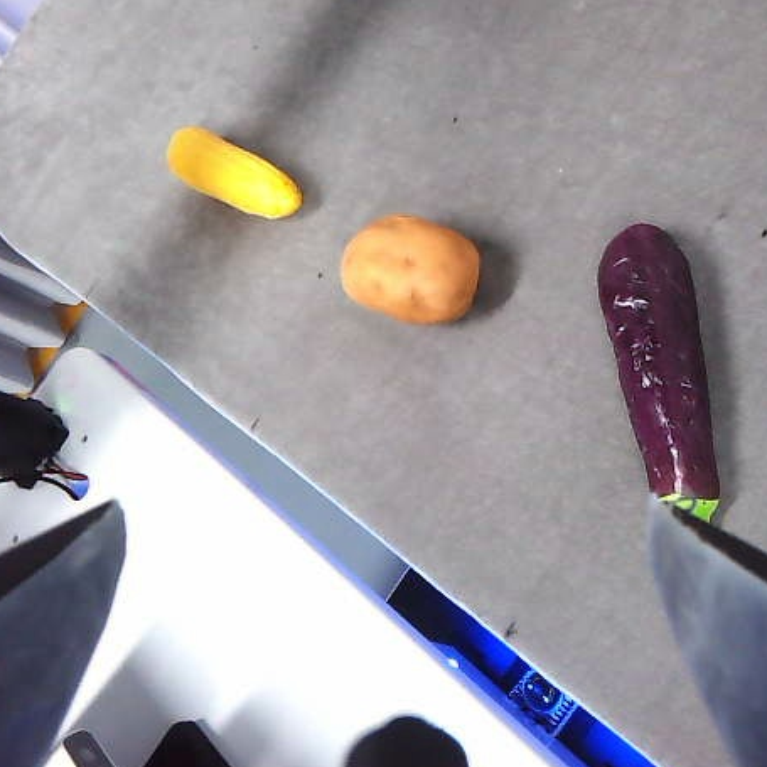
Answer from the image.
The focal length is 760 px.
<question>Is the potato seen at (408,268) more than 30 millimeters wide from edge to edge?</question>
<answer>yes</answer>
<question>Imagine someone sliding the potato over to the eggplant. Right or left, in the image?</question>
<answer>right</answer>
